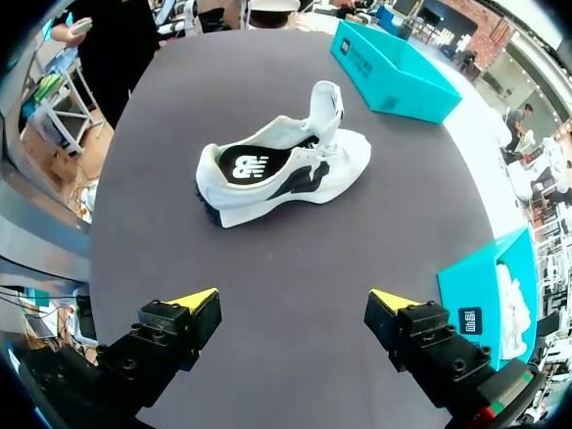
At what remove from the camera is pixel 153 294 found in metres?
0.245

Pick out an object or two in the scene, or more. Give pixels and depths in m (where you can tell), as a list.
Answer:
- shoe [280, 168]
- dark insole [245, 165]: 0.255 m

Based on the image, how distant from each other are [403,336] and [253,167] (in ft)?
0.810

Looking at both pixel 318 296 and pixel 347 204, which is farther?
pixel 347 204

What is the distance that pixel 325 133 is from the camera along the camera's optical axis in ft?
0.676

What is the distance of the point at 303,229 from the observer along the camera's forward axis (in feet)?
1.021

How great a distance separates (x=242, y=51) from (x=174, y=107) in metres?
0.322

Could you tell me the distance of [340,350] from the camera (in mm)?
250

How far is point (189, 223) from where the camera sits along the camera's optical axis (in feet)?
0.959

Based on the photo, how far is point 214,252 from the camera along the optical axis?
28.2 centimetres

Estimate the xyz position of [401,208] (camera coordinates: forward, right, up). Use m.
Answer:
(0.350, 0.219, 0.013)

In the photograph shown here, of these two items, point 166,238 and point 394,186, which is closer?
point 166,238

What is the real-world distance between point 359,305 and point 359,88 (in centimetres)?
52.7

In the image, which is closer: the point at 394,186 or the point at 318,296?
the point at 318,296

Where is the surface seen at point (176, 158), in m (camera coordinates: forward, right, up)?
(0.330, -0.201, 0.103)

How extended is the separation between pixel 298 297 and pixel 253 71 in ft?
1.784

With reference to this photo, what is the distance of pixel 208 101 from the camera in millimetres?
391

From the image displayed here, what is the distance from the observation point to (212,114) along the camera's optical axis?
1.237ft
